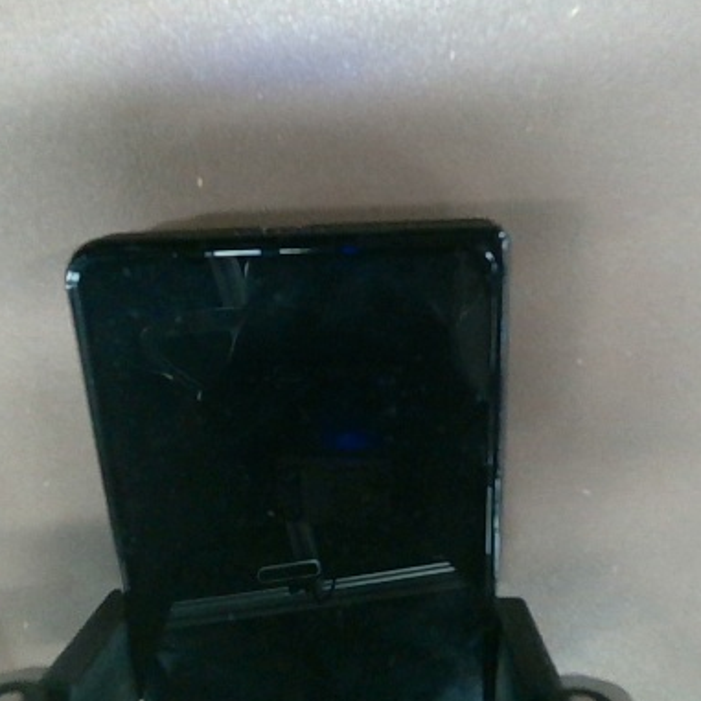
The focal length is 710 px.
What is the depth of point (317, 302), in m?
0.112
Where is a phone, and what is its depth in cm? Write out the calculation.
Pixel: (295, 383)
Opposite edges: (111, 511), (497, 511)
Size in pixels = 497 - 111 = 386 px
Physical size: about 6.8 cm
Depth = focal length * physical size / size in pixels = 710 * 6.8 / 386 = 12.5 cm
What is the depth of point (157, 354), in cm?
11.4
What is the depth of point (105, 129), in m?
0.119
